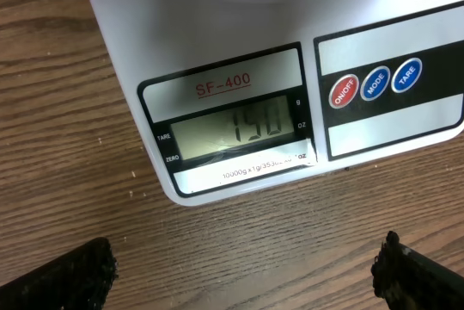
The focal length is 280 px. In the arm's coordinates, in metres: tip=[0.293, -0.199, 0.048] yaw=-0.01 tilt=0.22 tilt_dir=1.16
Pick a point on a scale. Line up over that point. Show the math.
Scale: at (148, 52)
Spot straight below the gripper: (240, 191)
Error right in the picture ~ -0.038 m
Error up in the picture ~ 0.068 m
Picture right, in the arm's axes = (cos(yaw), sin(yaw)) = (cos(-0.01), sin(-0.01)) = (1.000, -0.010)
Picture up, in the arm's axes = (-sin(yaw), cos(yaw)) = (0.010, 1.000)
Move = error right * picture right + error up * picture up = -0.038 * (1.000, -0.010) + 0.068 * (0.010, 1.000) = (-0.037, 0.068) m
Target = tip + move = (0.293, -0.199) + (-0.037, 0.068) = (0.256, -0.131) m
Length of the move = sqrt((-0.037)**2 + 0.068**2) = 0.077 m
Already lined up (within 0.02 m)? 0.077 >= 0.02, so no
